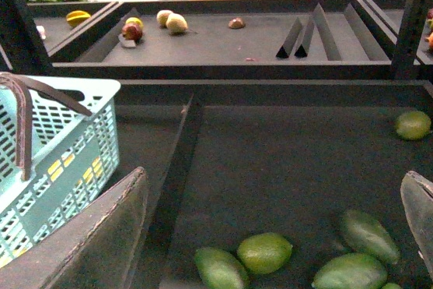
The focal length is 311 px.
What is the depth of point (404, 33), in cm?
78.4
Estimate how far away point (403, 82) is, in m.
0.816
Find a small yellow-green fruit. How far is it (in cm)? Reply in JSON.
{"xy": [412, 125], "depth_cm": 71.6}
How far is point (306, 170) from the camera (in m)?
0.667
